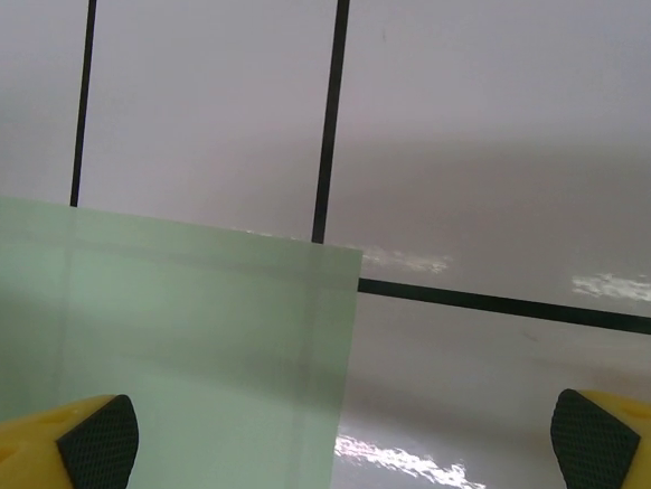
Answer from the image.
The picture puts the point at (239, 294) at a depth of 0.14 m.
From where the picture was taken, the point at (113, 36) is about 0.16 m away.
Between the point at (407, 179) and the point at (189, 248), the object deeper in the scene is the point at (189, 248).
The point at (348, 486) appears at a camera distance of 0.12 m.
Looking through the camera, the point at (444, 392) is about 0.12 m away.
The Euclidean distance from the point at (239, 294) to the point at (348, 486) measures 0.06 m.
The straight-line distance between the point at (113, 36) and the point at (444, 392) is 0.16 m.
